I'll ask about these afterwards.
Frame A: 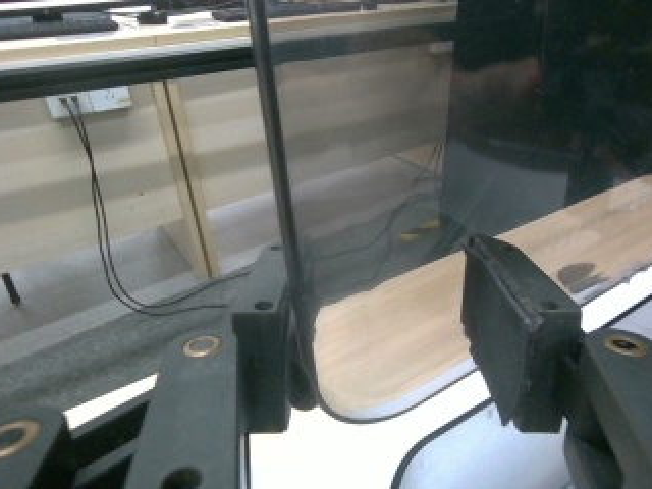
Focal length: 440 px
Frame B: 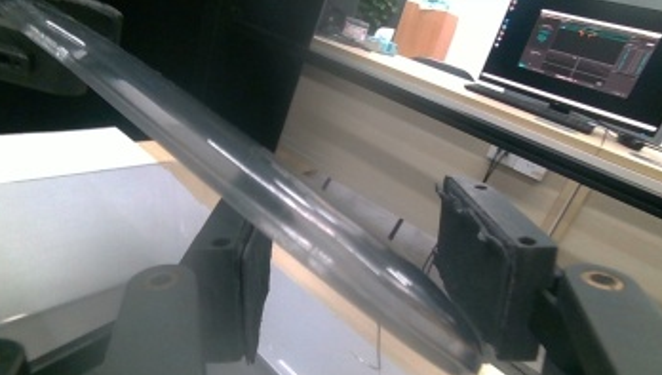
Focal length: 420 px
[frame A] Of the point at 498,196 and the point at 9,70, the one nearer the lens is the point at 498,196.
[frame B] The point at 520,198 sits 128 cm from the camera.
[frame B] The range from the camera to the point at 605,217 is 118 cm.
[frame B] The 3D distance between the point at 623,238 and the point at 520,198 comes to 28 cm.
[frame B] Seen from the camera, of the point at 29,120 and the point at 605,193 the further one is the point at 29,120.
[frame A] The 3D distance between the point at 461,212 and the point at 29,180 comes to 119 cm.
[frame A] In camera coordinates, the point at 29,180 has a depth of 105 cm.
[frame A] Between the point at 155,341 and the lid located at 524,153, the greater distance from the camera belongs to the point at 155,341.
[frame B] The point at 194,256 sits 7 cm from the camera.
